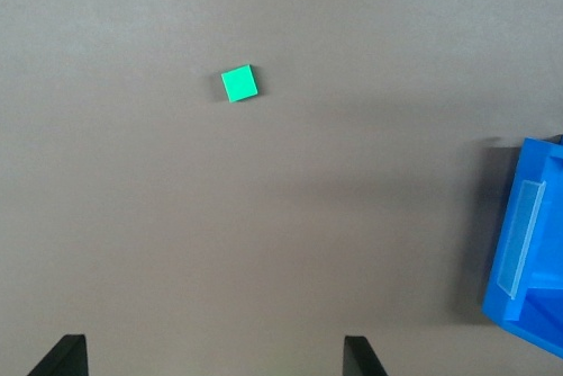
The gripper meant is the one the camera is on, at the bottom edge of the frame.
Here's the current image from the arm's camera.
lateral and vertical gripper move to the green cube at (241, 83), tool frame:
0.7 cm to the right and 16.7 cm up.
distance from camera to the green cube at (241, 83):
51.2 cm.
